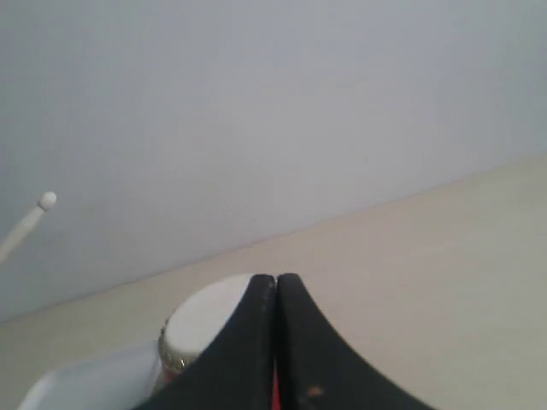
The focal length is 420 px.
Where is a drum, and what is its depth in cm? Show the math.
Pixel: (201, 329)
Edge pixels: (162, 361), (236, 275)
Size in the image = √((236 - 162)² + (361 - 275)²) = 113 px
True size ≈ 9.8 cm
Distance = focal length × true size / size in the image = 420 × 9.8 / 113 = 36.4 cm
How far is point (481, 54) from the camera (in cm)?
60.2
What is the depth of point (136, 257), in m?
0.737
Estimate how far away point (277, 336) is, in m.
0.100
